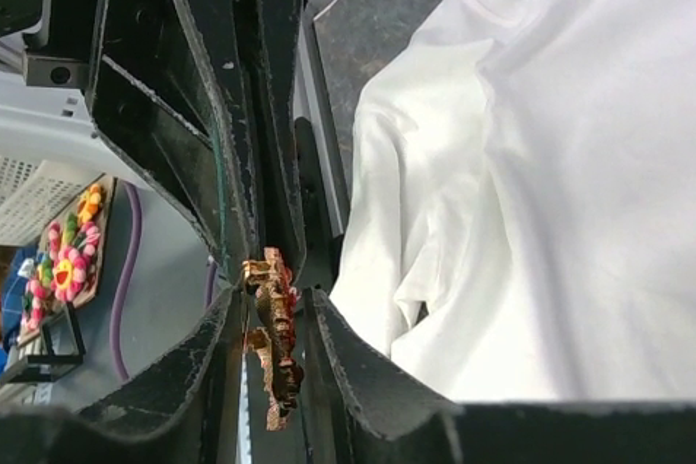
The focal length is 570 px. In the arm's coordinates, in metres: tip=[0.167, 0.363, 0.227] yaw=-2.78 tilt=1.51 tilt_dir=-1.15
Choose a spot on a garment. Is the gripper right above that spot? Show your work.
Garment: pixel (552, 167)
Going straight down, the gripper lands at: (274, 302)
Gap right in the picture ≈ 0.038 m
Gap up in the picture ≈ 0.155 m
Picture right, in the arm's axes = (cos(yaw), sin(yaw)) = (cos(-2.78), sin(-2.78)) = (-0.935, -0.354)
Picture up, in the arm's axes = (-sin(yaw), cos(yaw)) = (0.354, -0.935)
Move = gap right * picture right + gap up * picture up = 0.038 * (-0.935, -0.354) + 0.155 * (0.354, -0.935) = (0.019, -0.158) m
New position = tip + move = (0.167, 0.363) + (0.019, -0.158) = (0.186, 0.205) m
Distance to move = sqrt(0.019^2 + (-0.158)^2) = 0.159 m
Lined up (within 0.02 m)? 0.159 >= 0.02, so no
